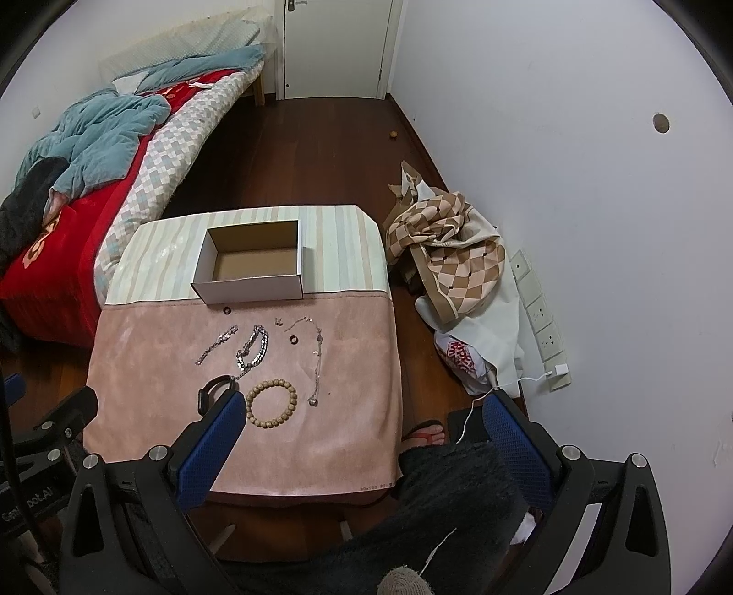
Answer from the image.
Question: Please tell me the depth of pixel [250, 327] as seen from the camera. Roughly is fine.
Answer: approx. 0.43 m

Question: So how far is pixel [438, 142] from pixel [378, 446]? Roughly is fine.
Answer: approx. 1.44 m

Question: Give me the depth of pixel [214, 154]. Roughly is fine.
Answer: approx. 1.35 m

Question: I'd like the distance from the camera to pixel [269, 478]. Roughly is fine.
Answer: approx. 0.33 m

Question: How much is the distance from pixel [296, 518] to pixel [214, 154]? Roughly is fine.
Answer: approx. 1.86 m

Question: In this picture, how far from the camera is pixel [296, 518]? Roughly is fine.
Answer: approx. 0.64 m

Question: Pixel [422, 246] — depth? Roughly is fine.
Answer: approx. 0.84 m

